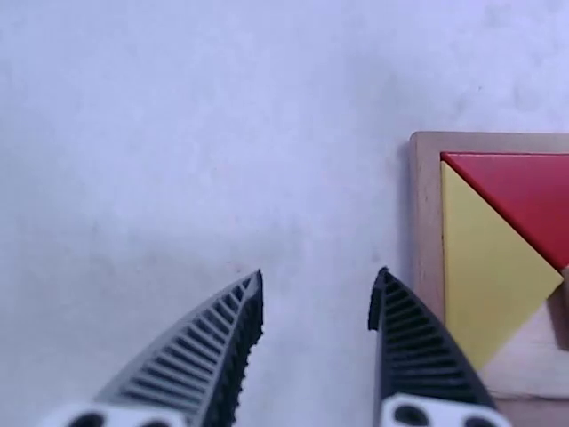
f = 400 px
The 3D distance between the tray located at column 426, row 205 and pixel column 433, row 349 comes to 2.8 in.
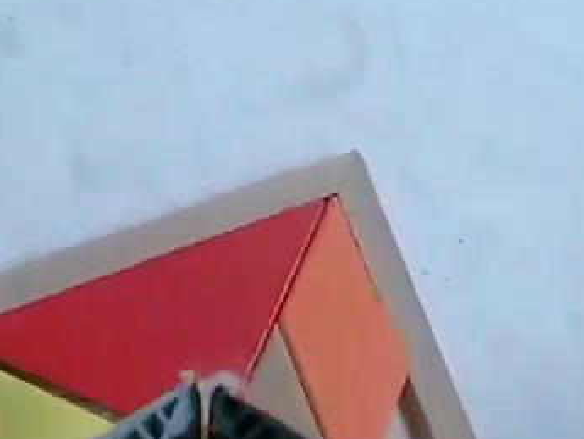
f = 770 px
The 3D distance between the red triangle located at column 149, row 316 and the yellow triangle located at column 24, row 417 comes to 1.4 in.
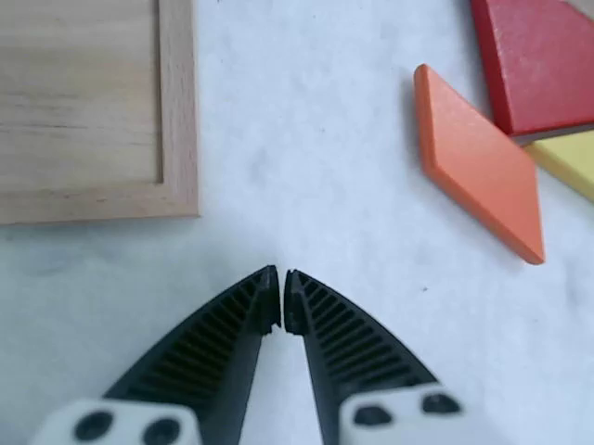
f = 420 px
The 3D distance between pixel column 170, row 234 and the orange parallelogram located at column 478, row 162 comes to 4.5 in.
